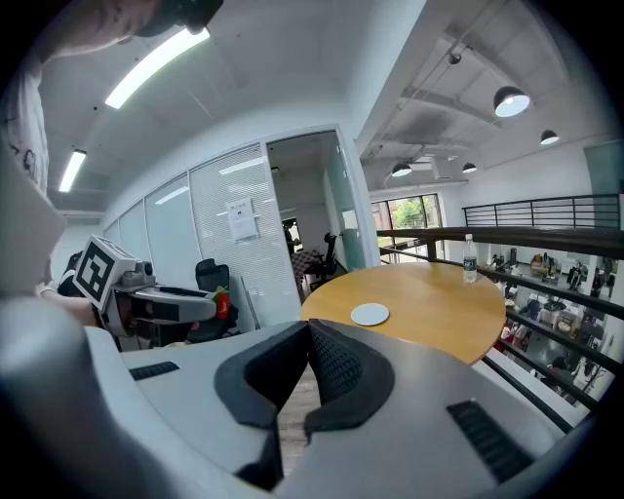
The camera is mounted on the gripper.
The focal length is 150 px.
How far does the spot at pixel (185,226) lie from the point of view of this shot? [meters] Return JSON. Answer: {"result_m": 1.62}
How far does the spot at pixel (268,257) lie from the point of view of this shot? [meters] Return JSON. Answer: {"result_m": 1.66}
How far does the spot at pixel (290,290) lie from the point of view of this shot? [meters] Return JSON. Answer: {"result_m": 1.70}
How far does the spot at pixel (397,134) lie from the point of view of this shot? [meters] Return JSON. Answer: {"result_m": 3.12}
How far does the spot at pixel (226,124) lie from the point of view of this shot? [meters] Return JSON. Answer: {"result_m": 1.47}
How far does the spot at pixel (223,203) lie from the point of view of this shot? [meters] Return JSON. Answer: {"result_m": 1.59}
